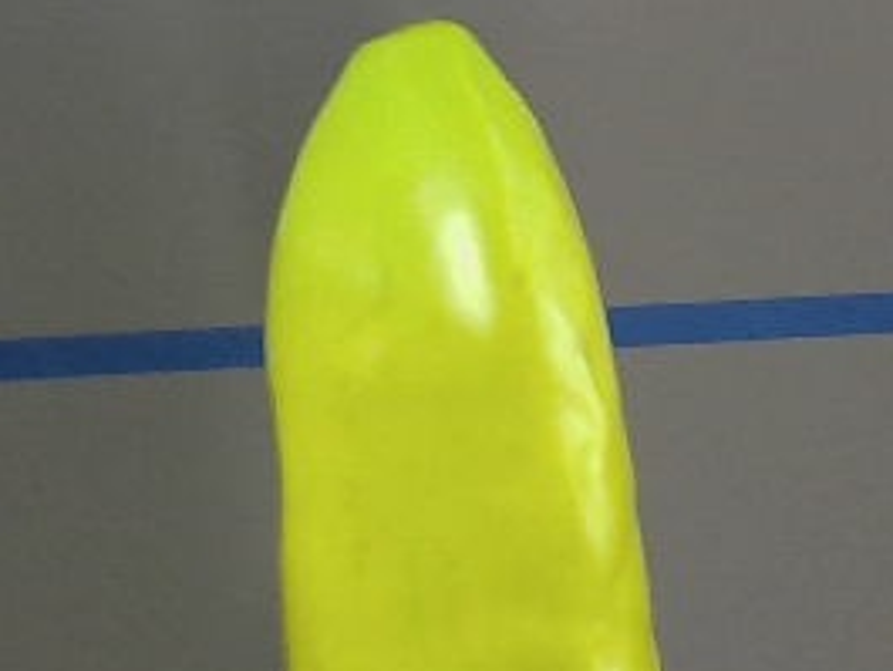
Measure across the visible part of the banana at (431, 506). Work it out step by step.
Physical span: about 3.3 cm
Endpoints: (283, 524), (632, 484)
Span in the image = sqrt((632 - 283)^2 + (524 - 484)^2) = 351 px
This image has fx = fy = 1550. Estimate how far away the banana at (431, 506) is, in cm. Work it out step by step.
Depth = focal length * physical span / span in the image = 1550 * 3.3 / 351 = 14.6 cm
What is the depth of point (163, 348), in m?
0.38
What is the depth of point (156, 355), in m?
0.38
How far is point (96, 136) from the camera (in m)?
0.38
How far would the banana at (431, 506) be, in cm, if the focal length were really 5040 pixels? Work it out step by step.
Depth = focal length * physical span / span in the image = 5040 * 3.3 / 351 = 47.4 cm
